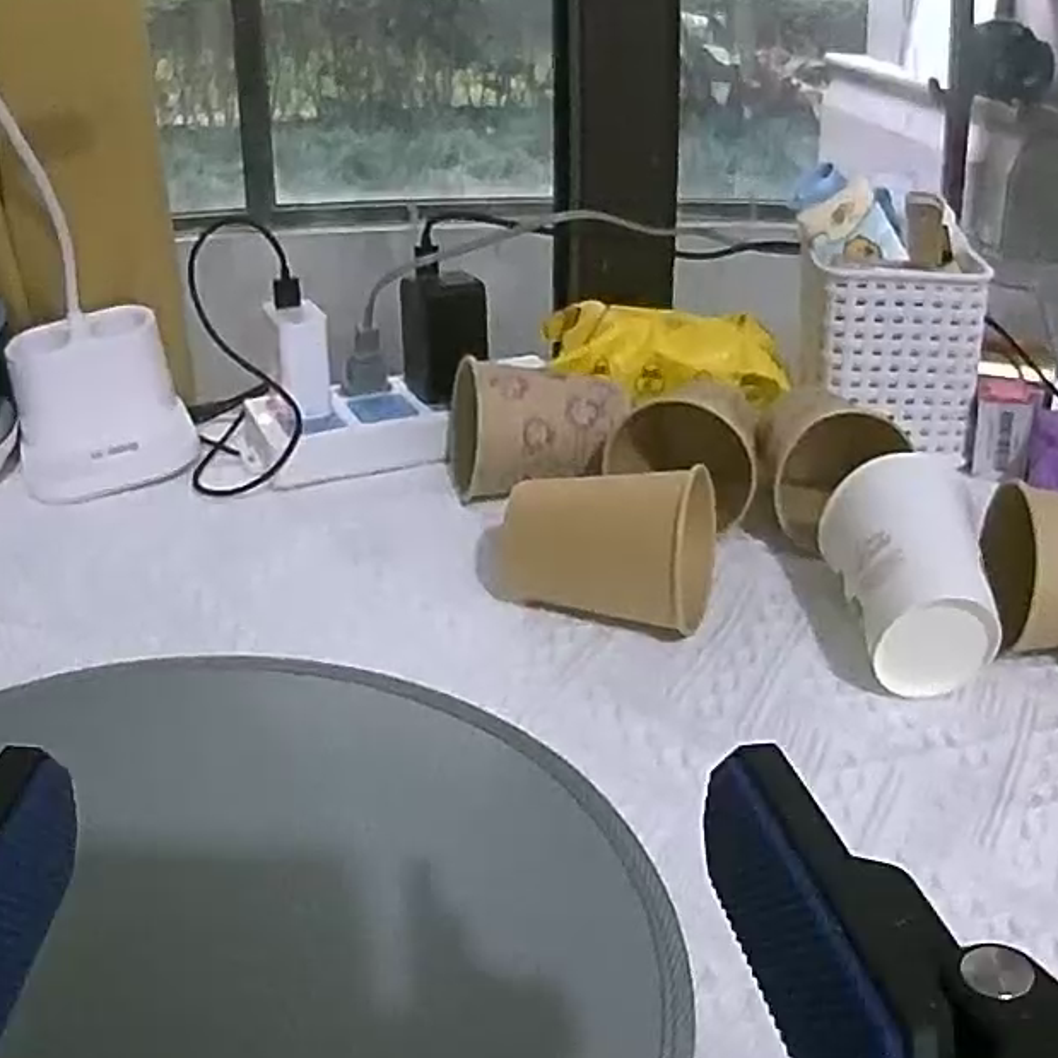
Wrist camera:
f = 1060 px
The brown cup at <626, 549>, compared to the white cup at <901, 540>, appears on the left side in the image.
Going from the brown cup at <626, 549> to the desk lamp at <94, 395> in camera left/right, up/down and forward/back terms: 262 millimeters left, 75 millimeters up and 175 millimeters forward.
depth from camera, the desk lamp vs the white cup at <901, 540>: farther
